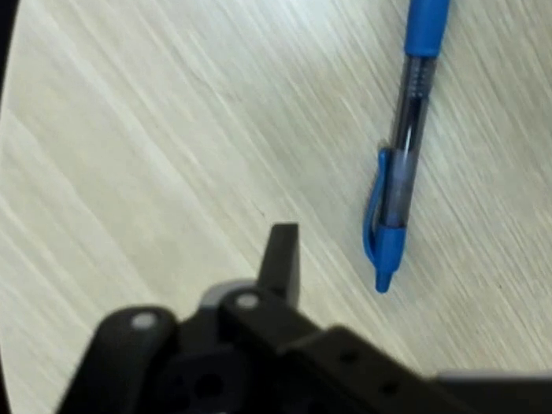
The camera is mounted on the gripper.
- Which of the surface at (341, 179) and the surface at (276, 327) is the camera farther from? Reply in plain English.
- It would be the surface at (341, 179).
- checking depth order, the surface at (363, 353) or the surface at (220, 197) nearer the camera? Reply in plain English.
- The surface at (363, 353).
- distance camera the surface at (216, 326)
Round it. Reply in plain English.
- Maybe 12 cm.
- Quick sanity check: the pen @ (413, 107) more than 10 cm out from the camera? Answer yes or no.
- Yes.
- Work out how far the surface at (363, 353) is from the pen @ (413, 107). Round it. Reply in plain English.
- Roughly 10 cm in a straight line.
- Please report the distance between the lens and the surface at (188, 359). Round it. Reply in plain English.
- Maybe 11 cm.
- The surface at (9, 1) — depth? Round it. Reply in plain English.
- Estimated at 42 cm.
